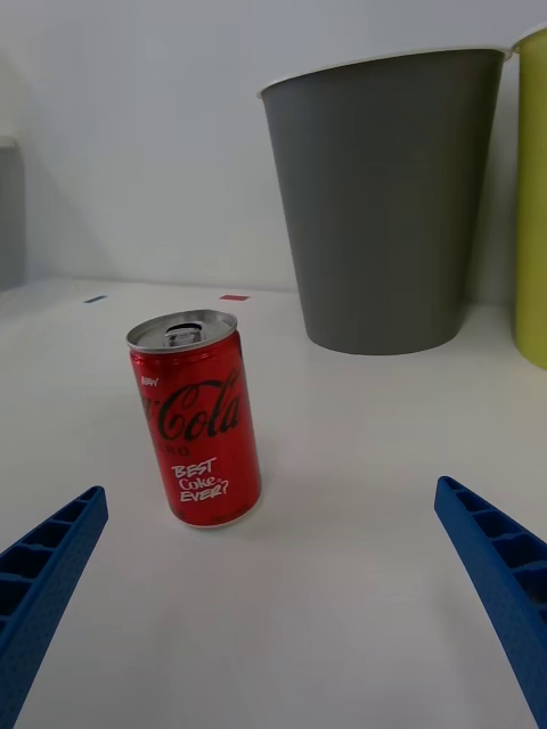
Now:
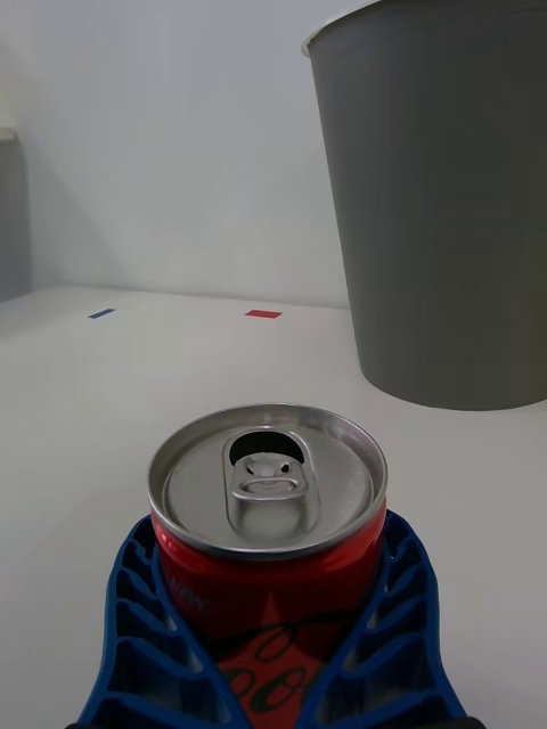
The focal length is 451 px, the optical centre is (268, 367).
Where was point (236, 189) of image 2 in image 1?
[213, 194]
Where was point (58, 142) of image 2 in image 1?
[56, 150]
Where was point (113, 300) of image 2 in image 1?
[104, 288]
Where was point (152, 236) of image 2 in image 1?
[139, 233]
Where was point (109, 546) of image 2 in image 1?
[123, 436]
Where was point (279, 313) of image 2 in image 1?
[248, 297]
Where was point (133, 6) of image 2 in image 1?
[127, 41]
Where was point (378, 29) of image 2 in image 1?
[305, 90]
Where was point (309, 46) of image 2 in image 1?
[262, 94]
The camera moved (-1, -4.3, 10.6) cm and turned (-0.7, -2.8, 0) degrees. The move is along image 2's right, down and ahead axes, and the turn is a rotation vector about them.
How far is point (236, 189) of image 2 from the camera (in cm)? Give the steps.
Match in image 1: (213, 194)
Lens distortion: small
Without the rotation = (213, 194) rotated by (0.7, 2.8, 0) degrees = (235, 188)
Shift in x = 235 − 236 = -1 px, too small to triangulate
Depth ≈ 53.7 cm
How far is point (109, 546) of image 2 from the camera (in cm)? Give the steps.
Match in image 1: (123, 436)
Lens distortion: small
Without the rotation = (123, 436) rotated by (0.7, 2.8, 0) degrees = (147, 429)
Shift in y = 429 − 546 = -117 px
Pixels from centre = 429 − 367 = 62 px
Depth = (focal length × move down − pixels from centre × move ahead) ÷ shift = (451 × (-4.3) − 62 × 10.6) ÷ (-117) = (-1939.3 − 657.2) ÷ (-117) = -2596.5 ÷ (-117) = 22.2 cm
